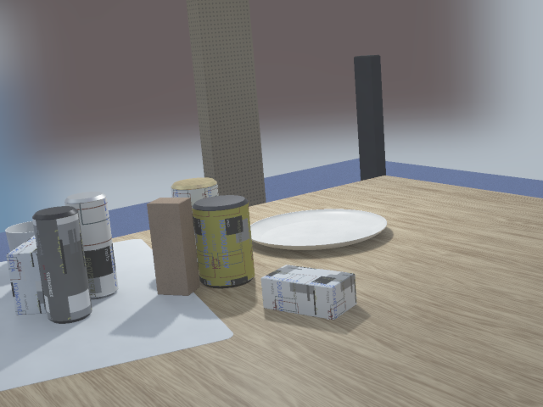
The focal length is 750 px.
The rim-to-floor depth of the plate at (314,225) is 0.5 in.
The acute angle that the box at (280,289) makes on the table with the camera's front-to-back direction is 54°.
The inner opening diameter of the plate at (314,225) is 8.7 in.
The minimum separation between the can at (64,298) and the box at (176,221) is 3.4 in.
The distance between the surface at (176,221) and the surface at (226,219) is 2.5 in.
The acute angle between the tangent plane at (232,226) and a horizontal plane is 90°.
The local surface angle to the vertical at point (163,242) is 0°.
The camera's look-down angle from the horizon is 13°.
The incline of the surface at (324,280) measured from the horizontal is 0°.
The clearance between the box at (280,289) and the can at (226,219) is 2.8 in.
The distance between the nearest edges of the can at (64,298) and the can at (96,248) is 1.1 in.
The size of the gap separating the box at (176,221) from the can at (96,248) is 2.3 in.
